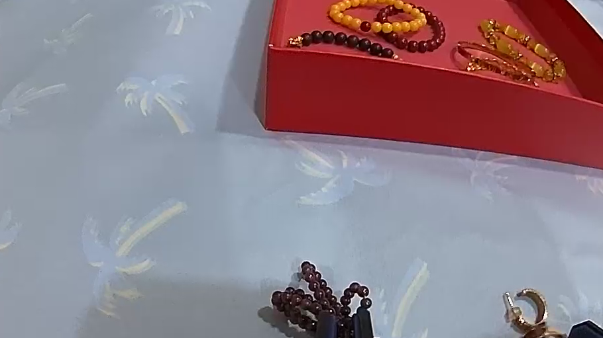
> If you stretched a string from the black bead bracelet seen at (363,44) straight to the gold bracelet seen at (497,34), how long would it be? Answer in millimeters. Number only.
140
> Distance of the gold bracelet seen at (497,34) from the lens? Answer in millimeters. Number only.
306
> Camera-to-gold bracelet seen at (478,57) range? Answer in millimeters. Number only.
272
